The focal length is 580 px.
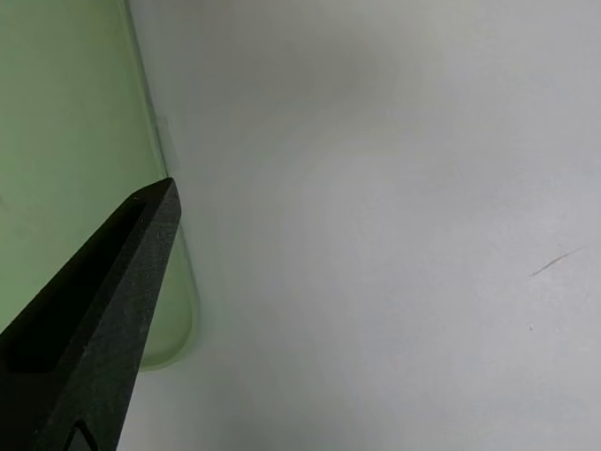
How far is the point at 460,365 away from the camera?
320 mm

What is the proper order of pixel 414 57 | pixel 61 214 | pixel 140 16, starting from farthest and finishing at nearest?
pixel 61 214 → pixel 140 16 → pixel 414 57

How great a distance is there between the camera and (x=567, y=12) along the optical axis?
0.28 m

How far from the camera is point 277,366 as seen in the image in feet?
1.12

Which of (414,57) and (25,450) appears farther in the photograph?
(414,57)

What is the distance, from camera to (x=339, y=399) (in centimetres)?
33.7

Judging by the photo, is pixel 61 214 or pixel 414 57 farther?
pixel 61 214

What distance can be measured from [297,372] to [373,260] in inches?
3.22

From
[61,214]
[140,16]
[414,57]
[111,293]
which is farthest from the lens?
[61,214]

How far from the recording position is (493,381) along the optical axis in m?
0.32

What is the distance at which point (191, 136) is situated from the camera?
32.5 centimetres

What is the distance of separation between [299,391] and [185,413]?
73 millimetres

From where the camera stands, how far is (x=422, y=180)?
30.6 centimetres

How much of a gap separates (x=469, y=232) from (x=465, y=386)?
9.0 cm

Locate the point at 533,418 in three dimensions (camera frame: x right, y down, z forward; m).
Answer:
(0.134, 0.111, 0.318)

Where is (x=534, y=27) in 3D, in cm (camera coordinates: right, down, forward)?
(12.0, -10.1, 28.3)

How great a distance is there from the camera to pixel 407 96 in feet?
0.98

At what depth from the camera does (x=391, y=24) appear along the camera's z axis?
29.5 cm

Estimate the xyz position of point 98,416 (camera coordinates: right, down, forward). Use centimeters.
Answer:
(-2.9, 2.8, 8.5)

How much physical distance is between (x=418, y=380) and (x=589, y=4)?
22.1 centimetres

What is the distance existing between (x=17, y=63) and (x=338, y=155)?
0.617 feet

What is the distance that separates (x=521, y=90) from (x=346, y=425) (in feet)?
0.70

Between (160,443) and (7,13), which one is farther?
(160,443)
